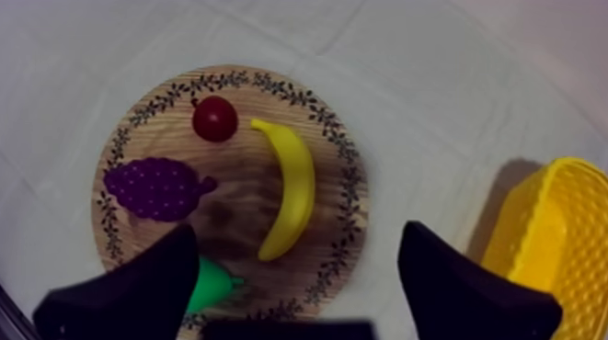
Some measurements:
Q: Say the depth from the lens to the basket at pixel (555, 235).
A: approximately 38.3 centimetres
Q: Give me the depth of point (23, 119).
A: approximately 37.2 centimetres
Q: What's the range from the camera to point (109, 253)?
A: approximately 34.2 centimetres
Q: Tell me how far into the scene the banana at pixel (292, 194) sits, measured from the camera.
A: approximately 34.1 centimetres
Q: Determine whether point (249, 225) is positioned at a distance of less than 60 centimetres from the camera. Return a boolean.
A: true
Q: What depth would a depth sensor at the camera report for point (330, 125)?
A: approximately 38.2 centimetres
